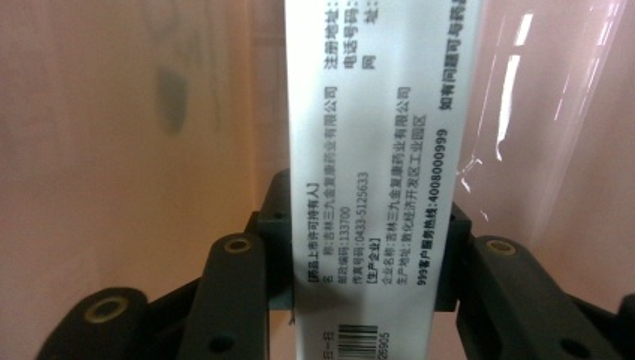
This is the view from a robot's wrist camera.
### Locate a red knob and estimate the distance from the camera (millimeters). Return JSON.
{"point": null, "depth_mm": null}

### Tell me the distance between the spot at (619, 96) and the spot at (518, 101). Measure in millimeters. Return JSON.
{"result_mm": 38}

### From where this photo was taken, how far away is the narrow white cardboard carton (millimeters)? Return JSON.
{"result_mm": 67}

